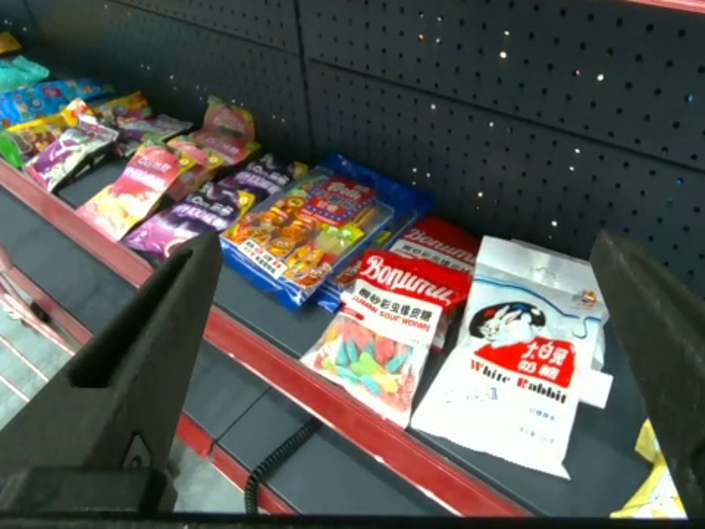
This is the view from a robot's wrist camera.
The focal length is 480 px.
Range to the sweet bags near (315, 219)?
Answer: ~61.1 centimetres.
Say how far the sweet bags near (315, 219) is from point (422, 171).
Answer: ~15.7 centimetres.
Could you tell me how far apart point (420, 78) and point (702, 52) really are?
Answer: ~27.1 centimetres.
Range to point (420, 78)?
Answer: ~55.5 centimetres.
Relative to the camera, is point (43, 497) nearer than point (81, 306)? Write 1 for yes and 0 for no.
Answer: 1
Compare point (407, 66) with point (702, 52): which one is closer to the camera?
Answer: Point (702, 52).
